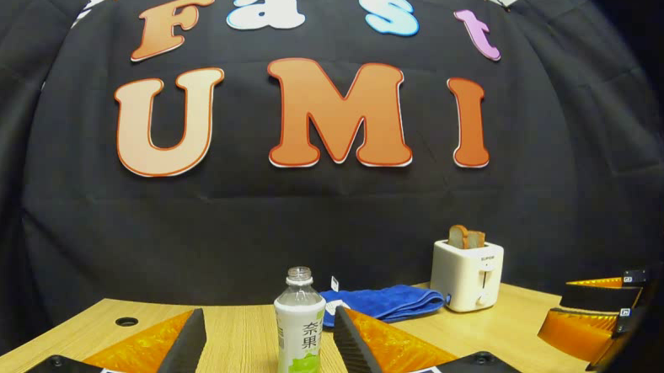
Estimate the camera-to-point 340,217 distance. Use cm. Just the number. 64.2
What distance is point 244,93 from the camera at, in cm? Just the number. 59.0
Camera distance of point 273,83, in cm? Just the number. 60.7
